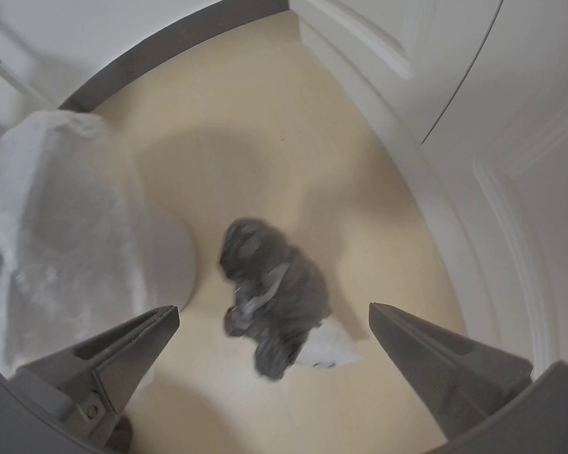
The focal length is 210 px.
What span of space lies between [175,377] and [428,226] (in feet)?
1.406

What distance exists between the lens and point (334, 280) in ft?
0.862

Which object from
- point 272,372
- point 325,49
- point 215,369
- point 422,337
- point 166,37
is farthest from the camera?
point 166,37

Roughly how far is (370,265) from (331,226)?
0.238ft

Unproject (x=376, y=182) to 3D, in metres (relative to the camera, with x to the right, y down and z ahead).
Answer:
(0.135, -0.063, 0.283)

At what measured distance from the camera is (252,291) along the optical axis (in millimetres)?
125

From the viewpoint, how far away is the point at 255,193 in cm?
30.6

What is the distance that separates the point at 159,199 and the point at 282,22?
56.3 cm

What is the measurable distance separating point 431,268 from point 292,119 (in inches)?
12.30

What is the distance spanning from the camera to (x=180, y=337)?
0.889 ft

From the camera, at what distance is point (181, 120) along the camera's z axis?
0.368 meters

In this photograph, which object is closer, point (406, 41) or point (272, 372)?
point (272, 372)

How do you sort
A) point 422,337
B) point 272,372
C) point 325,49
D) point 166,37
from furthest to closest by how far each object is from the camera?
1. point 166,37
2. point 325,49
3. point 272,372
4. point 422,337

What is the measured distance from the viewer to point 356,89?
0.280 metres

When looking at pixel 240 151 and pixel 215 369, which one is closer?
pixel 215 369

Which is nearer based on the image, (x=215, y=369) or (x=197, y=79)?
(x=215, y=369)

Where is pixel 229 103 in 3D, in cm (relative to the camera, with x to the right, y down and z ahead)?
(-10.7, -24.2, 35.7)

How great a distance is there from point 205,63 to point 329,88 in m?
0.337

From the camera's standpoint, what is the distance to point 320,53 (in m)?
0.326

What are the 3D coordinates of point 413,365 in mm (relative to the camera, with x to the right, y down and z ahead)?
(48, 52, 63)

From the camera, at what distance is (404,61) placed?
14.7 cm

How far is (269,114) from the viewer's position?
1.101 feet

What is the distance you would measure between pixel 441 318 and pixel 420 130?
0.777 feet
